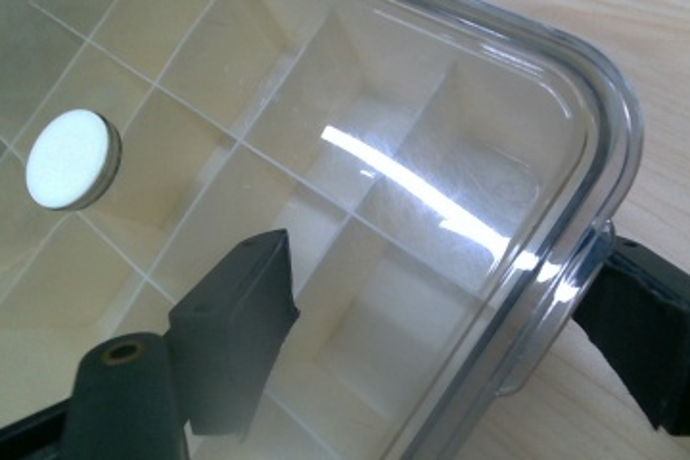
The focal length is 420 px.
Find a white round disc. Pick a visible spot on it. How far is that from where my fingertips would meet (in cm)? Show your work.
Where the fingertips would meet: pixel (430, 252), depth: about 11.2 cm
White round disc: pixel (71, 160), depth: about 13.6 cm
Ahead = object depth - fingertip depth = 13.6 - 11.2 = 2.4 cm
Right of the fingertips: about -11.6 cm
Down from the fingertips: about -2.9 cm
Straight-line distance = sqrt(ahead^2 + right^2 + down^2) = sqrt(2.4^2 + (-11.6)^2 + (-2.9)^2) = 12.2 cm
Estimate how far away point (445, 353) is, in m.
0.167
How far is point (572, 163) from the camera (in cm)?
9.4
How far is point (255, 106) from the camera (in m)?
0.220
